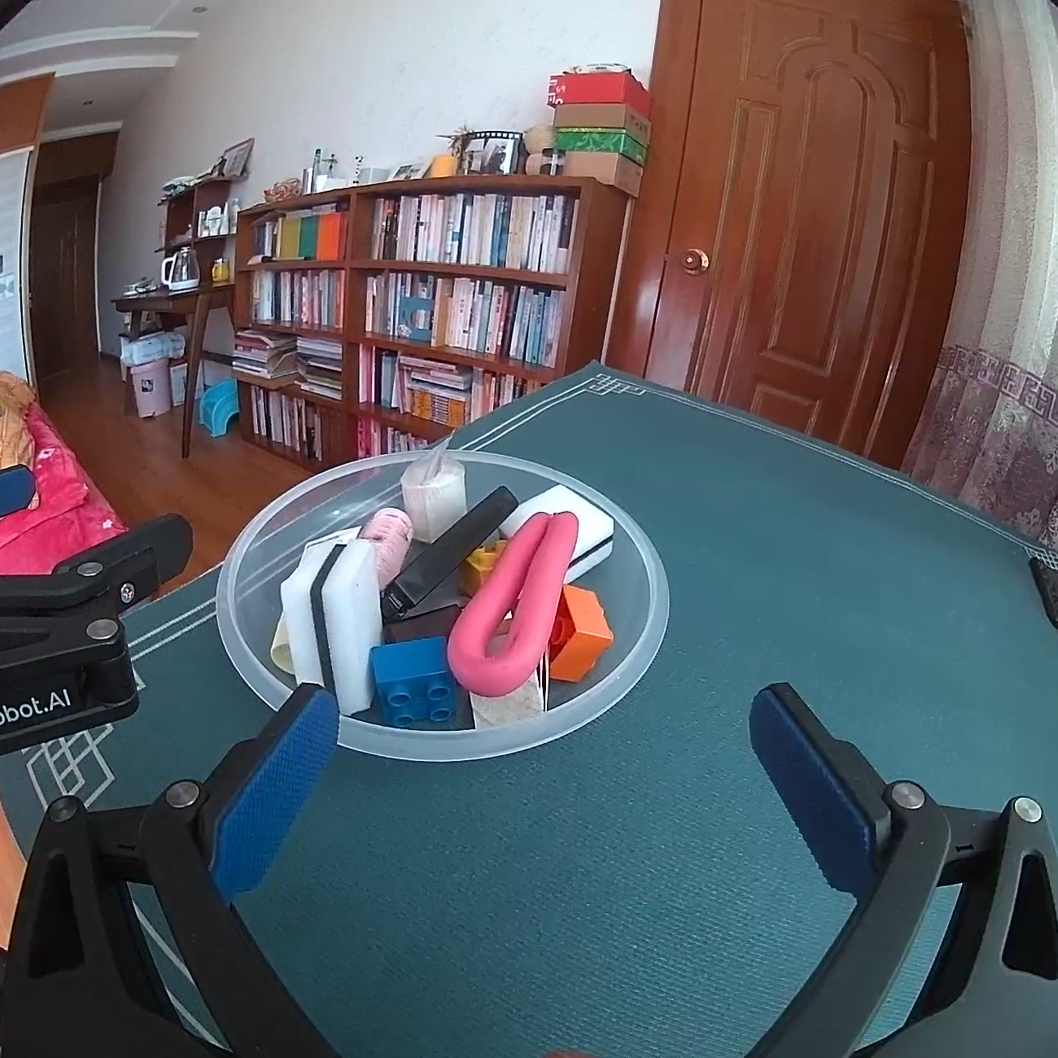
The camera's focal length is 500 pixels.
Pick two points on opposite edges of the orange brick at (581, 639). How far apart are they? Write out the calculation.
True span ≈ 4.2 cm
Endpoints: (572, 681), (592, 592)
Span in pixels = √((592 - 572)² + (681 - 592)²) = 91 px
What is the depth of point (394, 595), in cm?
22.1
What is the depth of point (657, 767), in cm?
19.3
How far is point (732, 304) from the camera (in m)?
1.08
